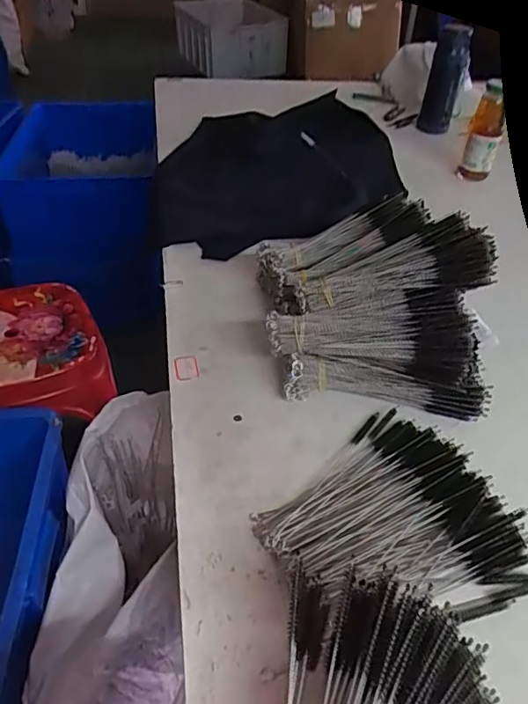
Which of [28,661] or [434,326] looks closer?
[434,326]

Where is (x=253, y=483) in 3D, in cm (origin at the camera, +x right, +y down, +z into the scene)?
(-0.9, 11.9, 50.7)

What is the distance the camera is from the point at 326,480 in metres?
0.497

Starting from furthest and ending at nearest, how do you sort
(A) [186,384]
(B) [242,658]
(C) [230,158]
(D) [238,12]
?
(D) [238,12] → (C) [230,158] → (A) [186,384] → (B) [242,658]

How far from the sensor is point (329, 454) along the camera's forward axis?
1.748 ft

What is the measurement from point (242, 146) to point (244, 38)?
1.611 metres

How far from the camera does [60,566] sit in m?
0.660

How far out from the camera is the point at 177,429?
0.551 metres

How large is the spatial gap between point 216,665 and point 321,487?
0.164 metres

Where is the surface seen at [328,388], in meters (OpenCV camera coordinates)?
(0.067, 0.038, 0.578)

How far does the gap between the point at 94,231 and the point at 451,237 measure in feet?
3.460

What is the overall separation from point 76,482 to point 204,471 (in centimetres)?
25.6

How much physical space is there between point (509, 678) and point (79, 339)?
795mm

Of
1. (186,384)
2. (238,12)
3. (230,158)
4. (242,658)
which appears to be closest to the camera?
(242,658)

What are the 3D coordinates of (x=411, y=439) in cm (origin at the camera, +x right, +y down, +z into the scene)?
(13.9, 8.2, 52.8)

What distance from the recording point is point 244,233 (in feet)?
2.602

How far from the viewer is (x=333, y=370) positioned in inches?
22.55

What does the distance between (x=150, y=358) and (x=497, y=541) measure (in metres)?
1.269

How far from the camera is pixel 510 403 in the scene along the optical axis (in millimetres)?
592

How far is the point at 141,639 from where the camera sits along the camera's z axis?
58.7 centimetres

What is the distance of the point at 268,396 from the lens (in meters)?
0.586

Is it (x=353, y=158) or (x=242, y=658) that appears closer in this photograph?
(x=242, y=658)

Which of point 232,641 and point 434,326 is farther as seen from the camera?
point 434,326
